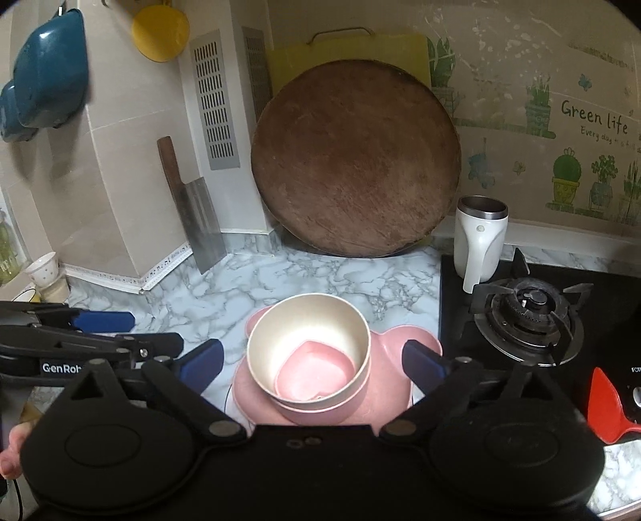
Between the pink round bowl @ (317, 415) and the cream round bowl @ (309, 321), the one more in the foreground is the pink round bowl.
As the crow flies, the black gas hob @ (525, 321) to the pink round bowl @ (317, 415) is 31.4 cm.
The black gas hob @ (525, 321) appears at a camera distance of 34.0 cm.
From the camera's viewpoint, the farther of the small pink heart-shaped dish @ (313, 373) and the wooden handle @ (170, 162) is the wooden handle.
